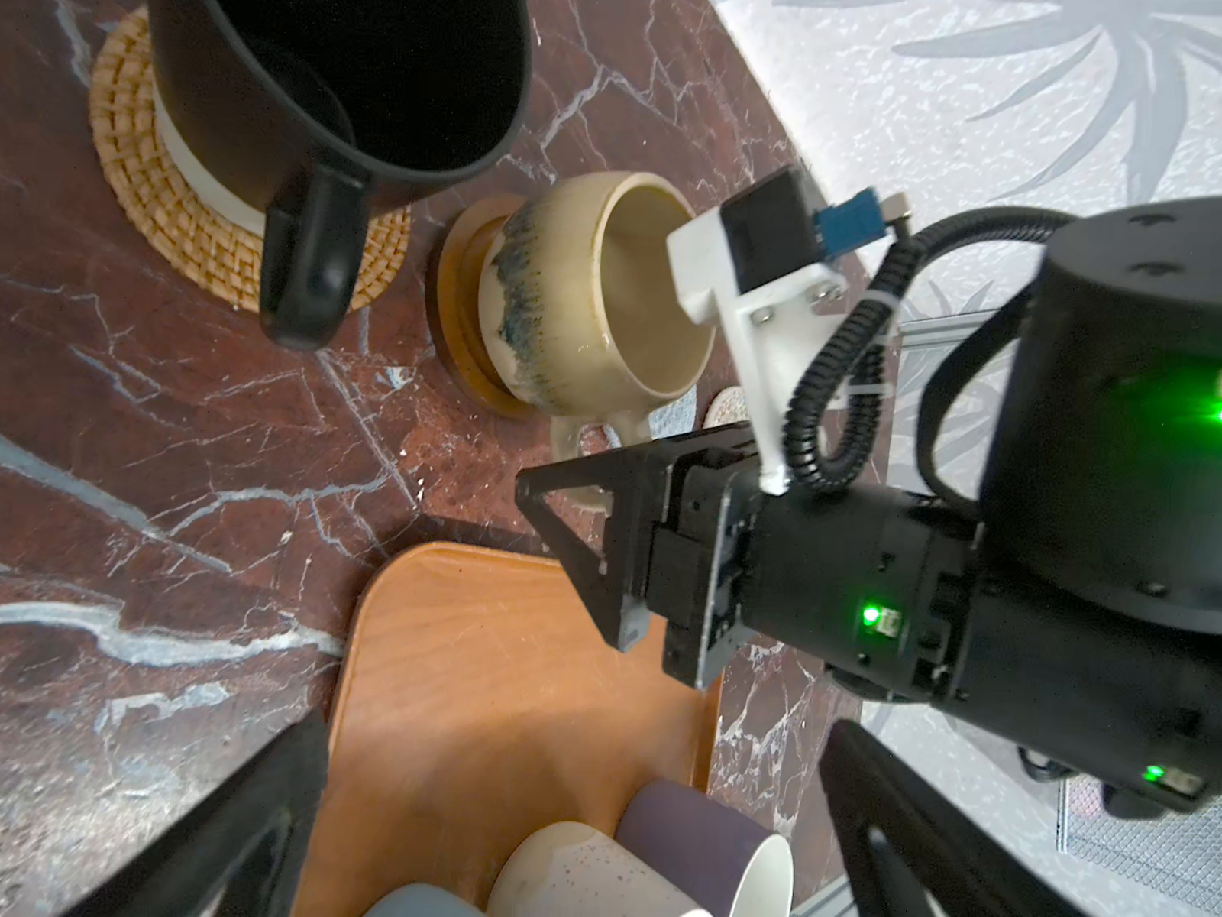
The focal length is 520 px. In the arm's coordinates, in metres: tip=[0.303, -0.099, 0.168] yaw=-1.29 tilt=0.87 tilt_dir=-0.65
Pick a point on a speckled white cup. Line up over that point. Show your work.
Speckled white cup: pixel (572, 873)
Spot straight below the gripper: (294, 595)
Error right in the image: about 0.116 m
Error up in the image: about -0.141 m
Image right, in the arm's axes = (cos(yaw), sin(yaw)) = (cos(-1.29), sin(-1.29)) = (0.277, -0.961)
Image up, in the arm's axes = (-sin(yaw), cos(yaw)) = (0.961, 0.277)
Move = error right * image right + error up * image up = 0.116 * (0.277, -0.961) + (-0.141) * (0.961, 0.277) = (-0.103, -0.151) m
Goal = tip + move = (0.303, -0.099) + (-0.103, -0.151) = (0.200, -0.250) m
Length of the move = sqrt((-0.103)^2 + (-0.151)^2) = 0.183 m
Lined up before moving (within 0.02 m)? 0.183 >= 0.02, so no
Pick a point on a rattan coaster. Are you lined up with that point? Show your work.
Rattan coaster: pixel (205, 246)
Spot straight below the gripper: (294, 595)
Error right in the image: about -0.031 m
Error up in the image: about 0.122 m
Image right, in the arm's axes = (cos(yaw), sin(yaw)) = (cos(-1.29), sin(-1.29)) = (0.277, -0.961)
Image up, in the arm's axes = (-sin(yaw), cos(yaw)) = (0.961, 0.277)
Move = error right * image right + error up * image up = -0.031 * (0.277, -0.961) + 0.122 * (0.961, 0.277) = (0.109, 0.064) m
Goal = tip + move = (0.303, -0.099) + (0.109, 0.064) = (0.412, -0.035) m
Length of the move = sqrt(0.109^2 + 0.064^2) = 0.126 m
Lined up (within 0.02 m)? 0.126 >= 0.02, so no
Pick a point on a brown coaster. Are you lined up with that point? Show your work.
Brown coaster: pixel (476, 227)
Spot straight below the gripper: (294, 595)
Error right in the image: about 0.076 m
Error up in the image: about 0.157 m
Image right, in the arm's axes = (cos(yaw), sin(yaw)) = (cos(-1.29), sin(-1.29)) = (0.277, -0.961)
Image up, in the arm's axes = (-sin(yaw), cos(yaw)) = (0.961, 0.277)
Move = error right * image right + error up * image up = 0.076 * (0.277, -0.961) + 0.157 * (0.961, 0.277) = (0.172, -0.030) m
Goal = tip + move = (0.303, -0.099) + (0.172, -0.030) = (0.475, -0.129) m
Length of the move = sqrt(0.172^2 + (-0.030)^2) = 0.175 m
Lined up (within 0.02 m)? 0.175 >= 0.02, so no
